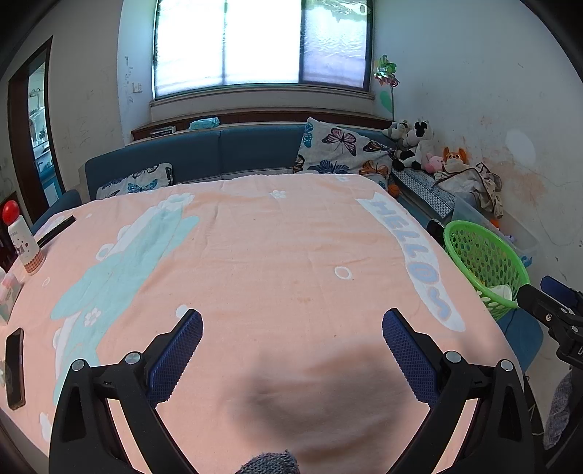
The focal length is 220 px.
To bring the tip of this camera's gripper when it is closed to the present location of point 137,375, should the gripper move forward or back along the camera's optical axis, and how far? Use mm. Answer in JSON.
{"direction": "back", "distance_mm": 79}

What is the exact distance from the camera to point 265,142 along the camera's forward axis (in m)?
1.194

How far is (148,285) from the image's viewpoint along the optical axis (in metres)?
0.284

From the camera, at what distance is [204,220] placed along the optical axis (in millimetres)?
423

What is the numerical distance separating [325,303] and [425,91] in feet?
5.251

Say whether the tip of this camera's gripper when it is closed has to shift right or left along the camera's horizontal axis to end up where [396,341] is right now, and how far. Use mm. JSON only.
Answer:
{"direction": "right", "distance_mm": 48}

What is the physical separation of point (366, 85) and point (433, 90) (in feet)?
3.112

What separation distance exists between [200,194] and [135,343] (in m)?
0.391

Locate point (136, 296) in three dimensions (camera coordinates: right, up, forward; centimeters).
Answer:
(-22.3, -7.1, 26.5)

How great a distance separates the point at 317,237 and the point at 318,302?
0.142 meters

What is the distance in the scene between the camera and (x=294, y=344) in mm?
232

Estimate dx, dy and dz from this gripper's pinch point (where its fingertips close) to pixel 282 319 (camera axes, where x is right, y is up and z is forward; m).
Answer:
(-0.009, -0.050, 0.128)

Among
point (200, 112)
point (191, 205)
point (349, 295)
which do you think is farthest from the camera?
point (200, 112)

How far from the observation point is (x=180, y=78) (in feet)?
4.573

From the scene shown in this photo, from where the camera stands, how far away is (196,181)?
1.235 meters

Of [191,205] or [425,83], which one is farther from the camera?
[425,83]

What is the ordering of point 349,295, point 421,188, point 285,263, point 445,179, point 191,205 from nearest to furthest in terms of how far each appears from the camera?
point 349,295 → point 285,263 → point 191,205 → point 445,179 → point 421,188

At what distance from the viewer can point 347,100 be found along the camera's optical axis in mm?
1703

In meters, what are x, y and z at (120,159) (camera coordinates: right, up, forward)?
(-1.090, 0.565, 1.049)

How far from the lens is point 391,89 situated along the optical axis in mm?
1213

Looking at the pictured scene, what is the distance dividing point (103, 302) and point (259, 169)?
1.159 m

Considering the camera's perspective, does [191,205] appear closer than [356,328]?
No

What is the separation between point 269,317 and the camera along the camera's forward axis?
0.260 meters

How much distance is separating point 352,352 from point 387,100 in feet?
5.935

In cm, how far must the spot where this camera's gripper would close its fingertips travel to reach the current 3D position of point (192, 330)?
6.0

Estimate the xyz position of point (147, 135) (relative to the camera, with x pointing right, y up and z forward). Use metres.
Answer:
(-1.025, 0.808, 1.222)
